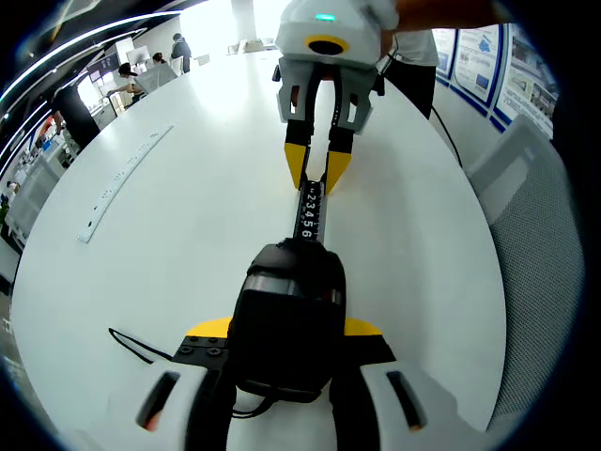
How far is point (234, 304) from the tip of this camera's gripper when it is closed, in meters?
0.055

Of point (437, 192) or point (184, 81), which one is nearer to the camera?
point (437, 192)

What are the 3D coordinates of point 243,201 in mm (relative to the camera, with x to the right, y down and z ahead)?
(-49, -28, 200)

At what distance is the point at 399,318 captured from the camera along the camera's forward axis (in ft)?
0.430

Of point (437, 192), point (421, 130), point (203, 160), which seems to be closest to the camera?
point (437, 192)

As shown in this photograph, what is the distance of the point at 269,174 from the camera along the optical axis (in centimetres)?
22.3

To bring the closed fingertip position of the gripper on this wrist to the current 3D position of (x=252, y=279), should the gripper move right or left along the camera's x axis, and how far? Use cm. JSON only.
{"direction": "left", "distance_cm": 1.8}

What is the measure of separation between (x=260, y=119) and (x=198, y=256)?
259 mm

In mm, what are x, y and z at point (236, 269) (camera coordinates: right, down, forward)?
(-46, 34, 160)

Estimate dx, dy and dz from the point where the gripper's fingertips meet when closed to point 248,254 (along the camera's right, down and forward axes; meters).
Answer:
(-0.040, -0.037, 0.052)

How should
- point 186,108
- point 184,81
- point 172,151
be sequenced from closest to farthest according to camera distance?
1. point 172,151
2. point 186,108
3. point 184,81

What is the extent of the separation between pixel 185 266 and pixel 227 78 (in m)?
0.716

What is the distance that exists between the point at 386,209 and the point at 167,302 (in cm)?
23.0

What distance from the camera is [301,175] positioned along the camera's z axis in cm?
19.0

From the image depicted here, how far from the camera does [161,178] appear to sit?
0.233 metres

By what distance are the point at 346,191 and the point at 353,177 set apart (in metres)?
0.027

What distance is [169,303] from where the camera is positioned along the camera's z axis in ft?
0.461

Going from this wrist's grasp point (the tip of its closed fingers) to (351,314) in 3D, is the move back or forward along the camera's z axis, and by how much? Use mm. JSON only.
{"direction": "forward", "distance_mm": 21}

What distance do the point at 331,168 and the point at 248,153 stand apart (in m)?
0.127

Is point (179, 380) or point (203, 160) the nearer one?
point (179, 380)

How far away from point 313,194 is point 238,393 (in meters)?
0.184

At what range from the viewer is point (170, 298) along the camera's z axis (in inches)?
5.64

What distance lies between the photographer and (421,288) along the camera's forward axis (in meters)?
0.143

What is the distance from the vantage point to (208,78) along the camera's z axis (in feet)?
1.991

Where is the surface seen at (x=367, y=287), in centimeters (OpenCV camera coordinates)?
(6.2, 4.8, 14.8)

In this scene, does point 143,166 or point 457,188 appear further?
point 143,166

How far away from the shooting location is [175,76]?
0.983 meters
